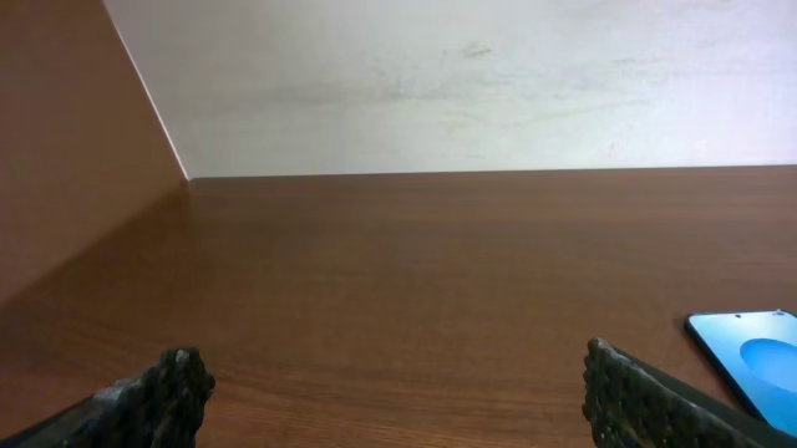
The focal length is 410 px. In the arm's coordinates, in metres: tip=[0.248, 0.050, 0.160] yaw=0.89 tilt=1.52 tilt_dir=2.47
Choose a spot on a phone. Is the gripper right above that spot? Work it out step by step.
Phone: pixel (745, 340)
Where the gripper would land: below the picture
Gap right in the picture ≈ 0.229 m
Gap up in the picture ≈ 0.142 m
Picture right, in the arm's axes = (cos(yaw), sin(yaw)) = (cos(0.89), sin(0.89)) = (0.629, 0.777)
Picture up, in the arm's axes = (-sin(yaw), cos(yaw)) = (-0.777, 0.629)
Move = gap right * picture right + gap up * picture up = 0.229 * (0.629, 0.777) + 0.142 * (-0.777, 0.629) = (0.034, 0.267) m
Goal = tip + move = (0.248, 0.050) + (0.034, 0.267) = (0.282, 0.317) m
Length of the move = sqrt(0.034^2 + 0.267^2) = 0.269 m
Lined up (within 0.02 m)? 0.269 >= 0.02, so no
